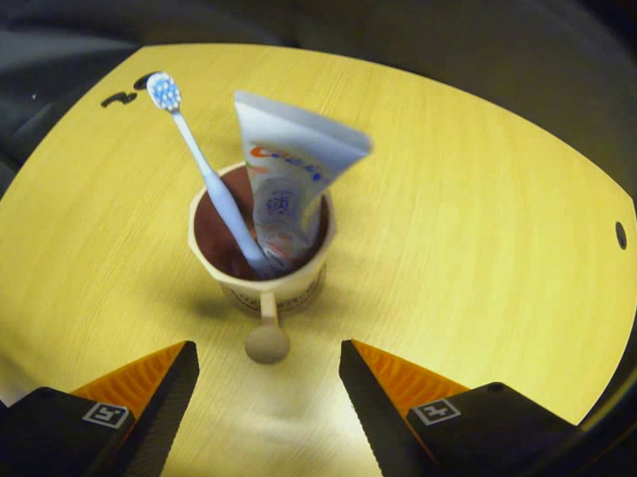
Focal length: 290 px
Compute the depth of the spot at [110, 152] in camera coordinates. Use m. 0.265 m
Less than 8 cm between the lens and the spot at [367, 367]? no
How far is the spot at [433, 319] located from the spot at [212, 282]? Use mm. 195 mm
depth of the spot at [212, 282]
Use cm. 22.3 cm
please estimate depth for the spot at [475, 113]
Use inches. 12.6 in
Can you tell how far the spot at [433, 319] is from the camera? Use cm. 22.5 cm
